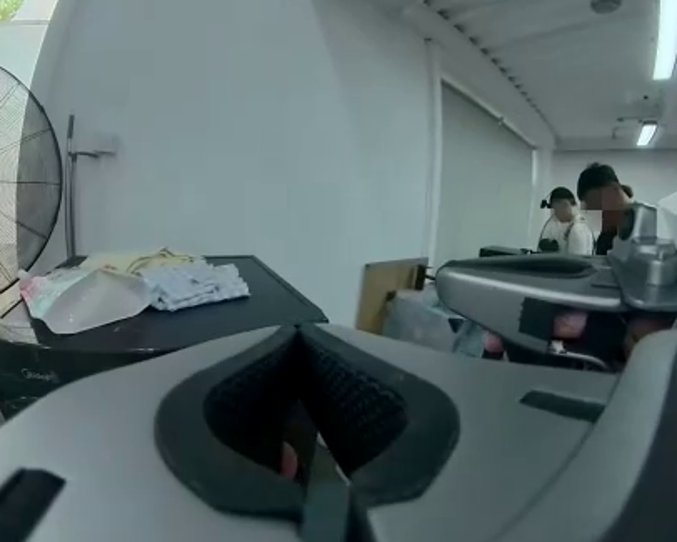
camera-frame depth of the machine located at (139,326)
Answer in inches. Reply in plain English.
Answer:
Roughly 13.0 inches.
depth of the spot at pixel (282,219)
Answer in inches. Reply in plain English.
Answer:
Roughly 45.2 inches.
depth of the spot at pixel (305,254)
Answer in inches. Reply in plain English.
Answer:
Roughly 50.7 inches.
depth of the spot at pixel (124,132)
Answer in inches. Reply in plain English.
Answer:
Roughly 24.7 inches.
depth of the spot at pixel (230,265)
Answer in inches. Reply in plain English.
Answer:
Roughly 24.6 inches.
